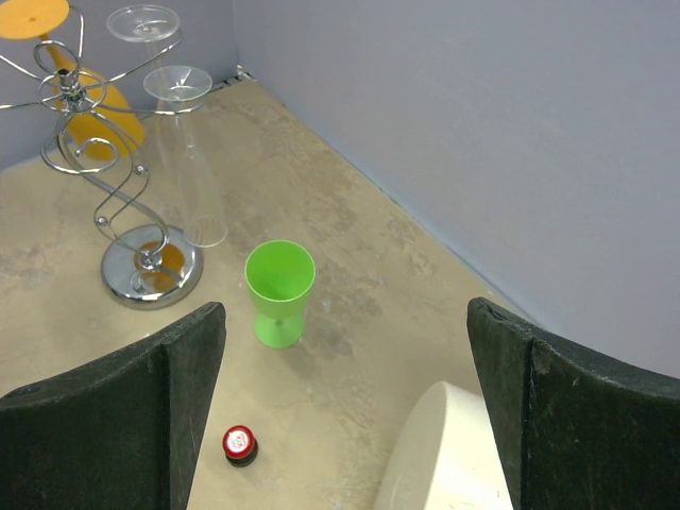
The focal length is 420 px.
Guess how far pixel (153, 466) is from the lens. Roughly is fine.
95 mm

Can you measure pixel (271, 236) to pixel (326, 394)? Roughly is fine.
284 mm

Please tell me the depth of pixel (271, 236) as seen from the camera. Roughly is fine.
719 mm

Is the distance from the camera to pixel (330, 282) smaller than the distance from the camera to pixel (319, 455)?
no

Tell me how far into the scene pixel (326, 394) sits, measured from the camera. Roughly is fine.
589 mm

